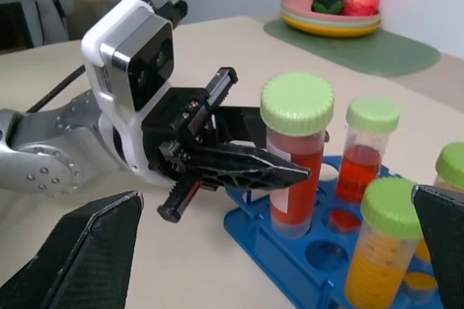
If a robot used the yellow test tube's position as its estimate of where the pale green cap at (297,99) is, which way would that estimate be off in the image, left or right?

right

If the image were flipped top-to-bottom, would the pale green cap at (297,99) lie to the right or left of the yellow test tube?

left

